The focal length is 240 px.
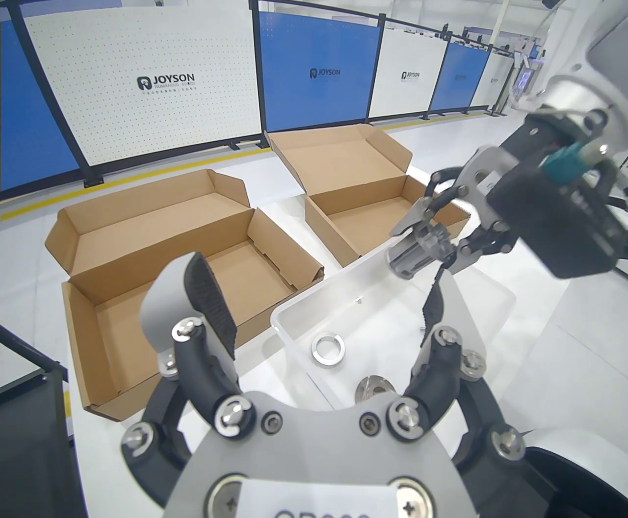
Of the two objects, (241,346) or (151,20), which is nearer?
(241,346)

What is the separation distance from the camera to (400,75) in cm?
241.9

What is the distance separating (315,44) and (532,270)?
2250mm

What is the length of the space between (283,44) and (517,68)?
4.145m

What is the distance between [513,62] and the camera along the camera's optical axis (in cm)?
338.7

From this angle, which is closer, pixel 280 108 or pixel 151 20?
pixel 151 20

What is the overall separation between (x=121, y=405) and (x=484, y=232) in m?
0.429

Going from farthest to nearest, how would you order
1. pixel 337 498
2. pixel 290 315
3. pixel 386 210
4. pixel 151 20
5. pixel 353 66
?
pixel 353 66 → pixel 151 20 → pixel 386 210 → pixel 290 315 → pixel 337 498

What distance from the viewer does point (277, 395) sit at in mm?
309

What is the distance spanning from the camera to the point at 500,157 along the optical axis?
0.604 feet

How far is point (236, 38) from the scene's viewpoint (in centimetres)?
156.5

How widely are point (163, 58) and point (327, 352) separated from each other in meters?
2.139

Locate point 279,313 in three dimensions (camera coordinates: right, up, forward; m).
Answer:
(-0.041, -0.063, 0.285)

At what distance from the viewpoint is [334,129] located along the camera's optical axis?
66.7 centimetres

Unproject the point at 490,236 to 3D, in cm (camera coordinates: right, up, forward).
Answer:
(16.8, 2.3, 21.7)

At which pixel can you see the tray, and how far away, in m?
(294,313), 0.315 m

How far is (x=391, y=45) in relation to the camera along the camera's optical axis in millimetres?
2164

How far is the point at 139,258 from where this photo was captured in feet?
1.266
